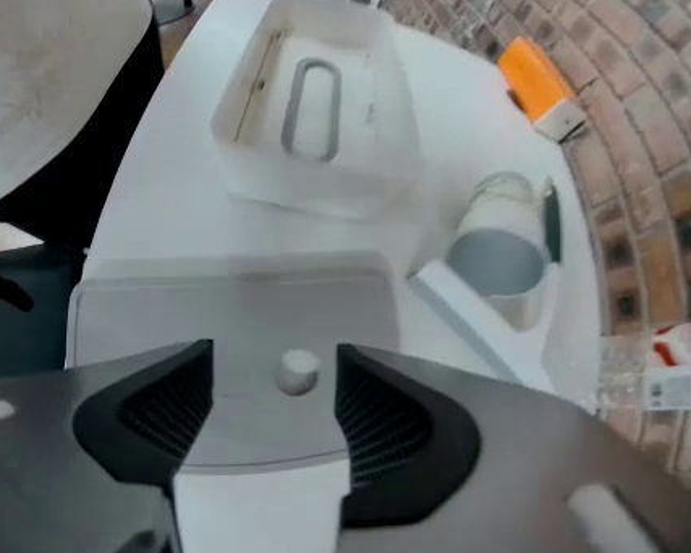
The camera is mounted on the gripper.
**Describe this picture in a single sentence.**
A gripper with two black ridged fingers hovers over a white table holding a grey flat panel with a small whitish lump on it, a translucent plastic bin, a cylindrical container on its side and an orange object, with a brick-patterned surface alongside.

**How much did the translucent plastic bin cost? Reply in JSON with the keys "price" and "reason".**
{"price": null, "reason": "The photo doesn't show what the bin cost, so I can't tell."}

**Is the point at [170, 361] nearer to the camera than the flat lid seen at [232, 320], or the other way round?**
point at [170, 361]

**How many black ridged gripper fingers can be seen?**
Two fingers

